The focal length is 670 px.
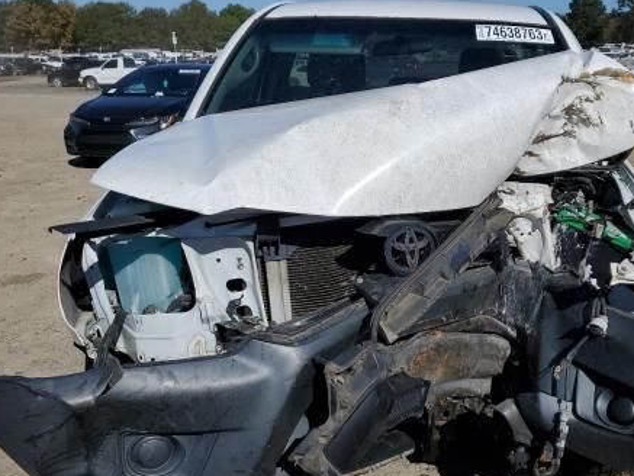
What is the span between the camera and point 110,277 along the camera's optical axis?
2.53m

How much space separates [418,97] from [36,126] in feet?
52.2

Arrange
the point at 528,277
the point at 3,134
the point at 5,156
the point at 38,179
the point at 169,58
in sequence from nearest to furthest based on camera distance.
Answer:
1. the point at 528,277
2. the point at 38,179
3. the point at 5,156
4. the point at 3,134
5. the point at 169,58

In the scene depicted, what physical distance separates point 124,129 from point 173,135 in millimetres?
8005

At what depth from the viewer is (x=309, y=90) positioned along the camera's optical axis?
3.52 metres

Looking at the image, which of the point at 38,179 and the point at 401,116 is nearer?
the point at 401,116

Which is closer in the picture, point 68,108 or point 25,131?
point 25,131

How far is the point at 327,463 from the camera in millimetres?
1959

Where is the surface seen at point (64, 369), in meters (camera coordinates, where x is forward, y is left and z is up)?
(3.83, 1.42, -0.74)

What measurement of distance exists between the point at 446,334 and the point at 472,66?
1.93 meters

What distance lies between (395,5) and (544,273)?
6.94ft

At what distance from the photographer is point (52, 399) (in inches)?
70.6

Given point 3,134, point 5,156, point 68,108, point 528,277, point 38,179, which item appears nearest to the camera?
point 528,277

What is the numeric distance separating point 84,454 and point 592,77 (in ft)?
7.87

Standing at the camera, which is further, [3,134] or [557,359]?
[3,134]

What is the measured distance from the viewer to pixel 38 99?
2566cm

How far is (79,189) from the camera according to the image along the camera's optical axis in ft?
29.8

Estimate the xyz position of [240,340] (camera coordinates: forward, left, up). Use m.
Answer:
(2.14, 0.24, -0.33)

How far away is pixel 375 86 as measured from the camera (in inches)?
137

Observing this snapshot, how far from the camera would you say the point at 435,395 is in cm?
219

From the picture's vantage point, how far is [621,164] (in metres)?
3.25

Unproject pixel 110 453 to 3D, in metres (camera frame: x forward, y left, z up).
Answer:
(1.90, 0.58, -0.61)

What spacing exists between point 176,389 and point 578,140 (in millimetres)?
1950
